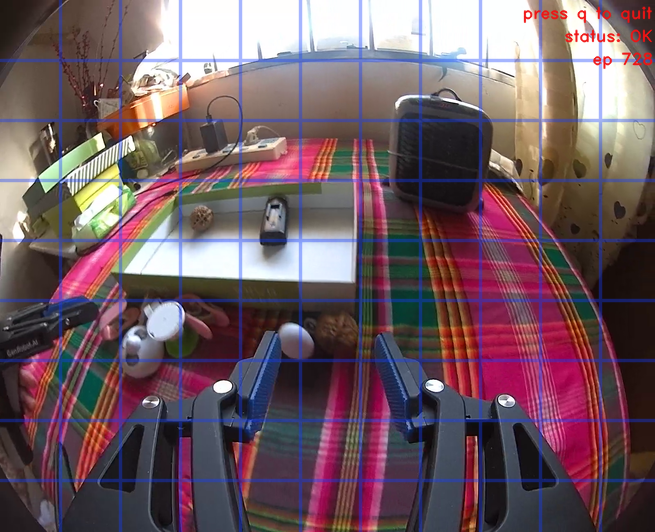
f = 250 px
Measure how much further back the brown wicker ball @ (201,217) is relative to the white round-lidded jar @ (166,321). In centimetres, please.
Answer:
~11.0 centimeters
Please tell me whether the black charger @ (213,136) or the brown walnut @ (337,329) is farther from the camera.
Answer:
The black charger
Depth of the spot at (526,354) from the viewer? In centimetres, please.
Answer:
~14.4 centimeters
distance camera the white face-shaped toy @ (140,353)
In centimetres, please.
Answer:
~14.8 centimeters
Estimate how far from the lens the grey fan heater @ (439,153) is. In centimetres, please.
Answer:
~22.6 centimeters
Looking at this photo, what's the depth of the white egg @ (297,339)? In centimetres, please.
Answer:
~15.1 centimeters
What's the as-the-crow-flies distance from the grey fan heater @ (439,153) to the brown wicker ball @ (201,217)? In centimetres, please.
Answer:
~27.5 centimeters
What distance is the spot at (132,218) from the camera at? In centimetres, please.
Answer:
~34.0 centimeters
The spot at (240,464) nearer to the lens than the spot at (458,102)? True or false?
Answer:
True
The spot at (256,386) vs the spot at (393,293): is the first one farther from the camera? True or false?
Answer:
False
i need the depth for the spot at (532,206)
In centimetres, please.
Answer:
~29.6 centimeters
